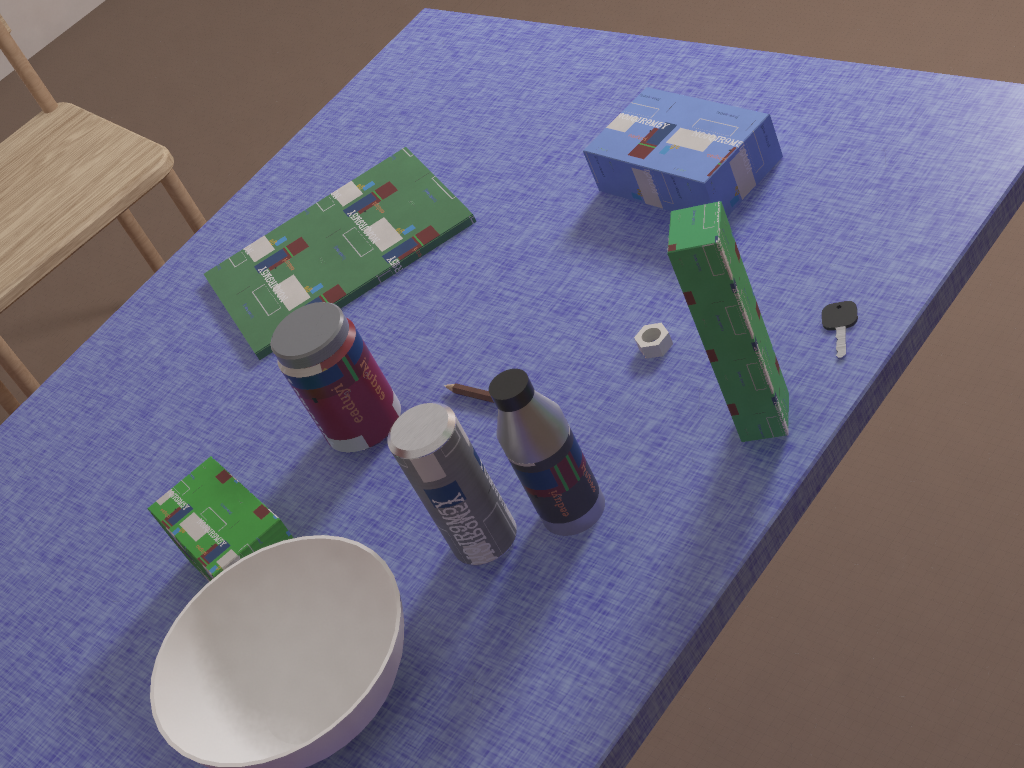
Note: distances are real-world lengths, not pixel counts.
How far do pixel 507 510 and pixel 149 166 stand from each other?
1.524 meters

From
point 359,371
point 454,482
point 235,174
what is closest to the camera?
point 454,482

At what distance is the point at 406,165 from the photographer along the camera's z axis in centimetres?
161.7

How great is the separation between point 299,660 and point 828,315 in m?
0.491

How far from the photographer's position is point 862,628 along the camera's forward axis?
2.021 m

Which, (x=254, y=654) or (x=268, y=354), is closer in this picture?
(x=254, y=654)

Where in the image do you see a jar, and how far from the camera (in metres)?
(335, 377), 1.290 metres

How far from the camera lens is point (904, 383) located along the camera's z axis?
2.281 meters

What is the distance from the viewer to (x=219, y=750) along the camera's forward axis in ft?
3.741

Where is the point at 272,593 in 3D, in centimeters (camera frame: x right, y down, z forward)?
(-18.3, 16.0, 121.7)

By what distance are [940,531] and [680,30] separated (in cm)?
138.8

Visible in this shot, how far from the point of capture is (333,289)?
1514 mm

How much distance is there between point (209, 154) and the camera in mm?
3452

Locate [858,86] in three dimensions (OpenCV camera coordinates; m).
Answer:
(0.316, -0.272, 1.456)

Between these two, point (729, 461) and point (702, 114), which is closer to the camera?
point (729, 461)

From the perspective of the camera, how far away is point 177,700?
3.804 feet

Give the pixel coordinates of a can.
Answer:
(452, 483)

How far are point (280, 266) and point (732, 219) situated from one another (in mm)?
459

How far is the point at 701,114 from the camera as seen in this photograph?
1427 millimetres
